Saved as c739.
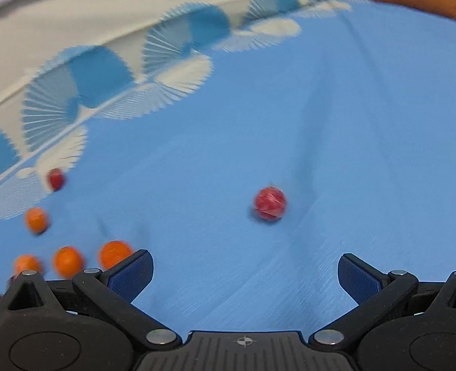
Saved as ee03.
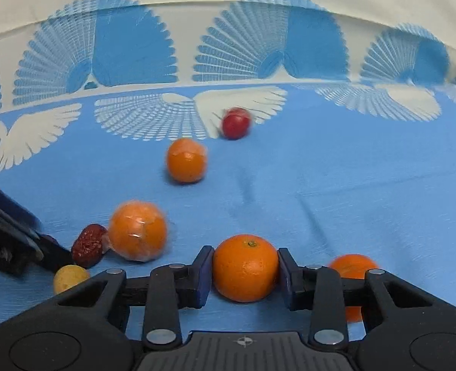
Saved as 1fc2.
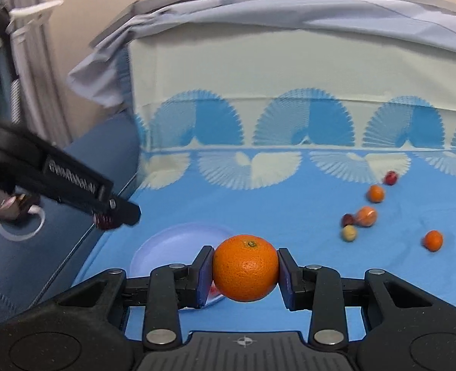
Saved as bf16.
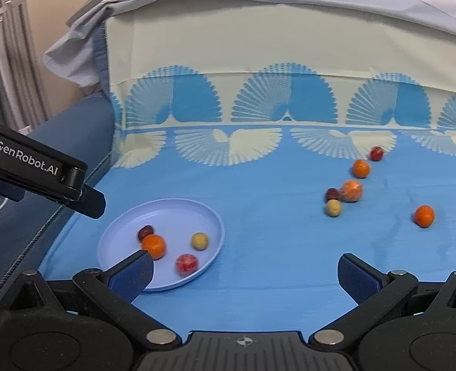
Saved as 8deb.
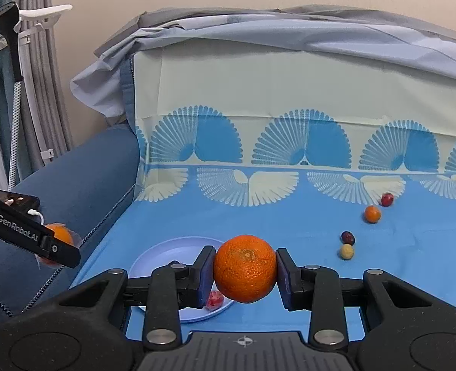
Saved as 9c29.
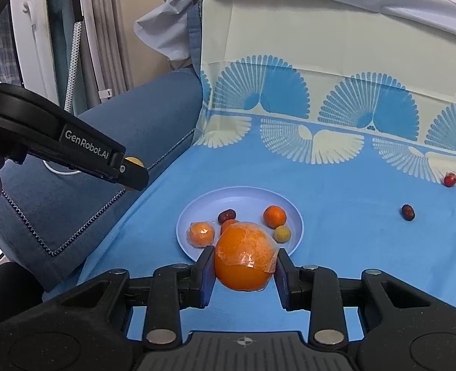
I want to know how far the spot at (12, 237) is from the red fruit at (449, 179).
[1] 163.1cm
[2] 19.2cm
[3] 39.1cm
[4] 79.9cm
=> 4
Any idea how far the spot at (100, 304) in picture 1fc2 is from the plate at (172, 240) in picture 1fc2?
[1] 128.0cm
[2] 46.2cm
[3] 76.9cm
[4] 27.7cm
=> 2
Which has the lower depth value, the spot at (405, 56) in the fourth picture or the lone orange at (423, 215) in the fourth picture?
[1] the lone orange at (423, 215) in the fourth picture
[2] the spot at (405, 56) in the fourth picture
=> 1
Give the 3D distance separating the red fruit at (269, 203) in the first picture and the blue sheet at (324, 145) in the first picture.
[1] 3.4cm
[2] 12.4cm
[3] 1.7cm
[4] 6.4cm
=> 2
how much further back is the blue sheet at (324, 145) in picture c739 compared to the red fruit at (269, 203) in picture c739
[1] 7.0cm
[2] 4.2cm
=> 1
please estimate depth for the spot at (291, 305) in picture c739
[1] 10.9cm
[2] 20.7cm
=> 2
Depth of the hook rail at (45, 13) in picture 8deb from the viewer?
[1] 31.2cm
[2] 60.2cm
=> 2
